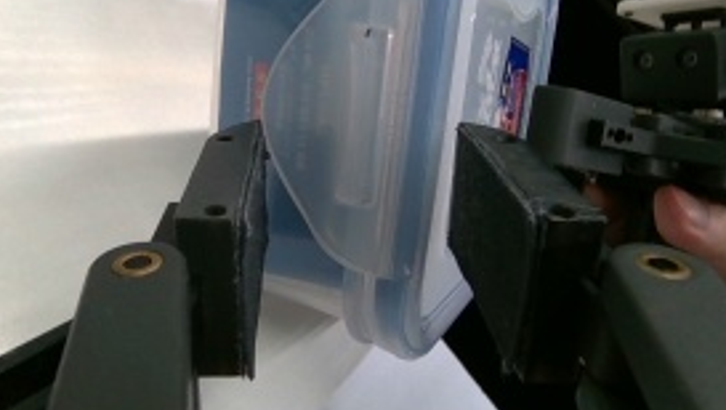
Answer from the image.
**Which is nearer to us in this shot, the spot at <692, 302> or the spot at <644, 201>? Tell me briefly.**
The nearer one is the spot at <692, 302>.

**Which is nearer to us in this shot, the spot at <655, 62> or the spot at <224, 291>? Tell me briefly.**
The nearer one is the spot at <224, 291>.

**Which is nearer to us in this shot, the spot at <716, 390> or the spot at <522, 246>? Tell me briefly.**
The nearer one is the spot at <716, 390>.

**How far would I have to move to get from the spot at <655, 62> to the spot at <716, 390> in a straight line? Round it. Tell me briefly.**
Roughly 10 in.

